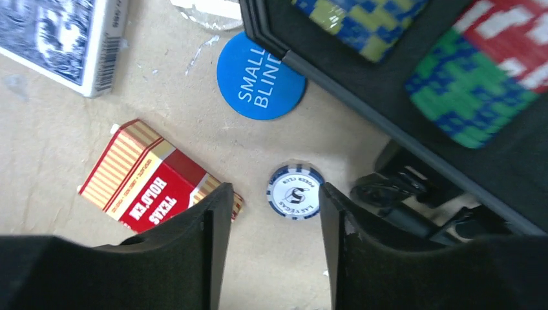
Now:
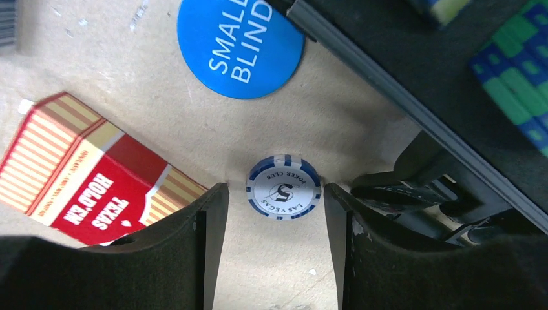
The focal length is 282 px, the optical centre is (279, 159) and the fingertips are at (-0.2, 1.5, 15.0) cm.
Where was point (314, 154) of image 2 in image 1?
[320, 162]
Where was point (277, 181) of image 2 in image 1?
[291, 185]
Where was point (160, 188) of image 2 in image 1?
[201, 189]
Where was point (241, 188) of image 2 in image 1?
[263, 191]
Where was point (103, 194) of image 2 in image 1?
[159, 194]
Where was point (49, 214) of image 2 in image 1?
[119, 210]
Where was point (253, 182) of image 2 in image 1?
[272, 186]
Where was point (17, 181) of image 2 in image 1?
[101, 183]
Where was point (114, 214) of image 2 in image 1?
[165, 210]
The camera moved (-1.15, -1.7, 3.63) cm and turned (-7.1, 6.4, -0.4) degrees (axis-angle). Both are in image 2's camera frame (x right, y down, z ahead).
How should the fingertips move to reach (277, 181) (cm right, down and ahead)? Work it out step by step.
Match in image 1: (291, 185)
Lens distortion: small
Corrected for the turn = (291, 185) rotated by (7.1, -6.4, 0.4) degrees = (259, 150)
Parallax in y = 150 − 181 = -31 px
Pixels from centre = 150 − 159 = -9 px
Depth = (focal length × move down − pixels from centre × move ahead) / parallax = (282 × (-1.7) − (-9) × 3.63) / (-31) = (-479.4 − (-32.67)) / (-31) = -446.73 / (-31) = 14.4 cm
Right of the camera = (x − centre x) × depth / focal length = (277 − 279) × 14.4 / 282 = -0.1 cm
Down from the camera = (y − centre y) × depth / focal length = (181 − 159) × 14.4 / 282 = 1.1 cm
From the fingertips = (right, down, depth) − fingertips = (-0.1, 1.1, 14.4) − (-0.2, 1.5, 15.0) = (0.1, -0.4, -0.6) cm
Would closing now pinch that exact spot? yes
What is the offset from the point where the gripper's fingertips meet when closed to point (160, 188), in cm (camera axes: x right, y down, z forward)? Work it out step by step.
Match in image 1: (201, 189)
Lens distortion: small
Corrected for the turn = (201, 189) rotated by (7.1, -6.4, 0.4) degrees = (166, 154)
Parallax in y = 154 − 188 = -34 px
Pixels from centre = 154 − 159 = -5 px
Depth = (focal length × move down − pixels from centre × move ahead) / parallax = (282 × (-1.7) − (-5) × 3.63) / (-34) = (-479.4 − (-18.15)) / (-34) = -461.25 / (-34) = 13.6 cm
Right of the camera = (x − centre x) × depth / focal length = (160 − 279) × 13.6 / 282 = -5.7 cm
Down from the camera = (y − centre y) × depth / focal length = (188 − 159) × 13.6 / 282 = 1.4 cm
From the fingertips = (right, down, depth) − fingertips = (-5.7, 1.4, 13.6) − (-0.2, 1.5, 15.0) = (-5.5, -0.1, -1.4) cm
Would closing now pinch that exact spot? no
